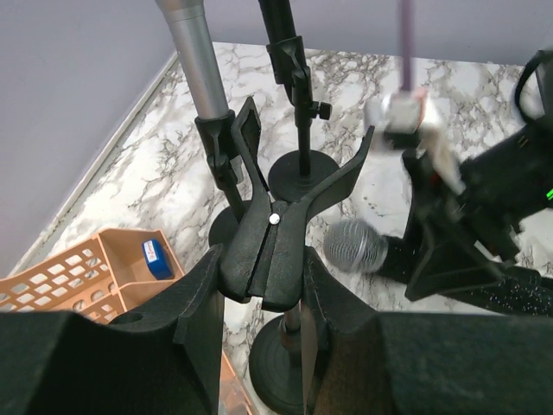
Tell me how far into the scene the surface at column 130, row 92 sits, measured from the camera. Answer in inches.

It's 26 in away.

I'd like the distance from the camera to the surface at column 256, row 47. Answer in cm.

The surface at column 256, row 47 sits about 74 cm away.

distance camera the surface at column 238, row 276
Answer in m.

Around 0.12 m.

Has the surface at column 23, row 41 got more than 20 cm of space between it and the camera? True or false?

true

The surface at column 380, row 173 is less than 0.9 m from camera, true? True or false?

true

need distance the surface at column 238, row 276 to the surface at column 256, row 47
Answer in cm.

They're about 74 cm apart.

